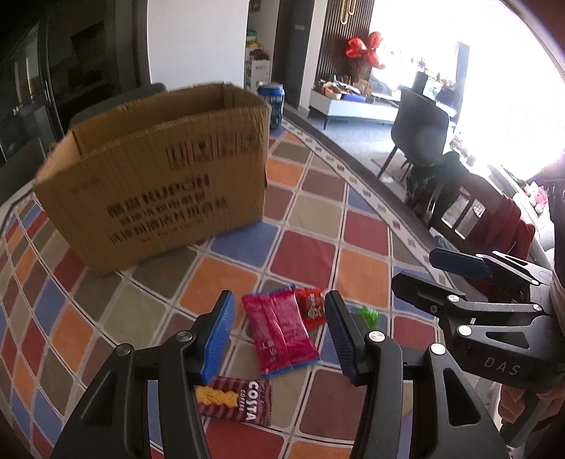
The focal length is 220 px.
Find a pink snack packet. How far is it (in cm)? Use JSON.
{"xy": [279, 332], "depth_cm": 18.2}
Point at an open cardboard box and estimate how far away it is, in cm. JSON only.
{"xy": [155, 177], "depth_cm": 15.5}
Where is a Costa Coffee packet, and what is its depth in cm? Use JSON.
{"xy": [240, 403], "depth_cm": 14.5}
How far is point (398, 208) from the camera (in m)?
0.328
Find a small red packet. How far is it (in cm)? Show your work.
Pixel: (313, 305)
Edge pixels: (306, 287), (319, 326)
Span in pixels = sqrt((319 - 306)^2 + (326 - 287)^2) = 41 px
True span ≈ 4.1 cm
Depth = focal length * true span / span in pixels = 220 * 4.1 / 41 = 22.0 cm
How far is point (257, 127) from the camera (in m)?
0.167
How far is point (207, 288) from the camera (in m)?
0.217
